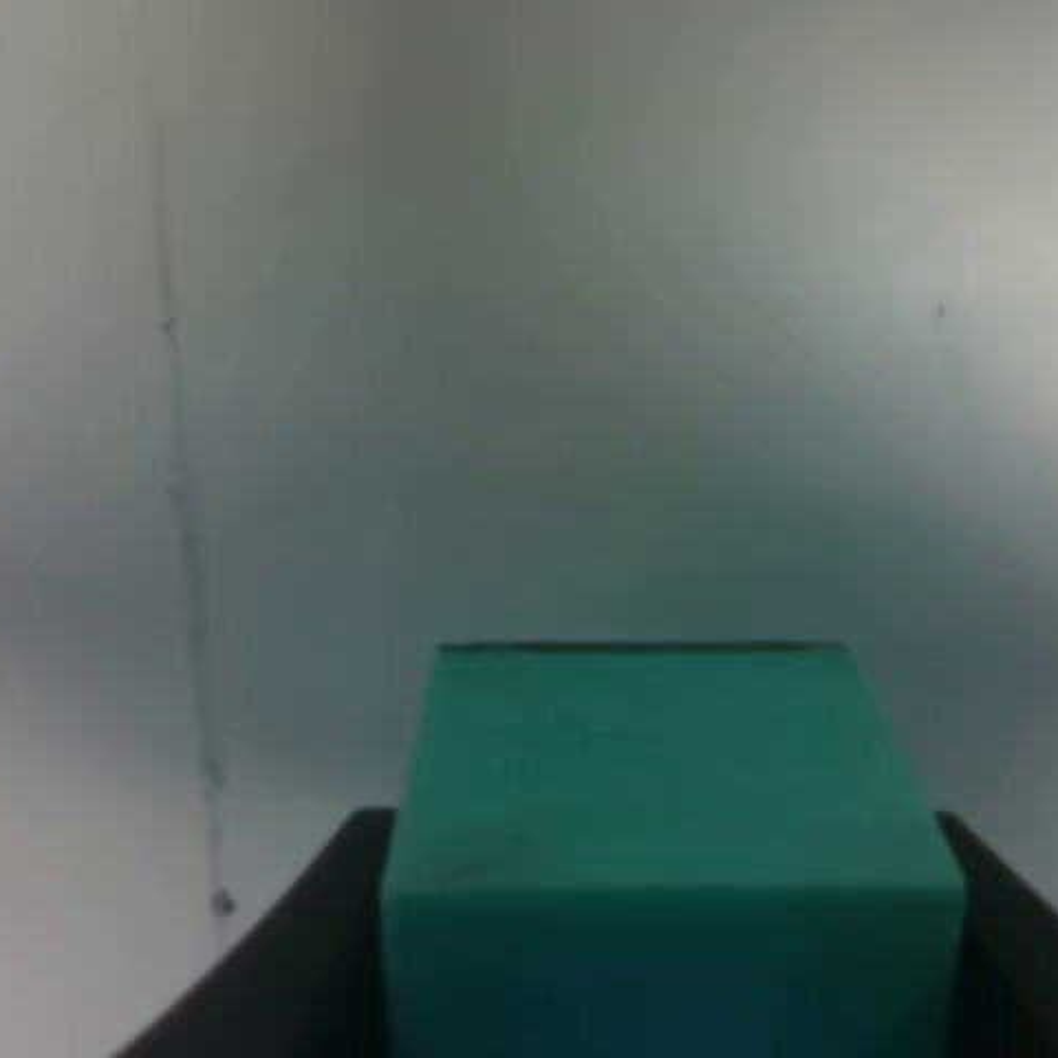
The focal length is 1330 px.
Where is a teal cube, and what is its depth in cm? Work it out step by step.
Pixel: (677, 854)
Edge pixels: (393, 853), (948, 853)
Size in pixels = 948 - 393 = 555 px
Actual size ≈ 4.2 cm
Depth = focal length · actual size / size in pixels = 1330 · 4.2 / 555 = 10.1 cm
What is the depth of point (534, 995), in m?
0.098
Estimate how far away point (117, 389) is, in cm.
12.6
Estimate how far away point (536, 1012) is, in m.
0.099
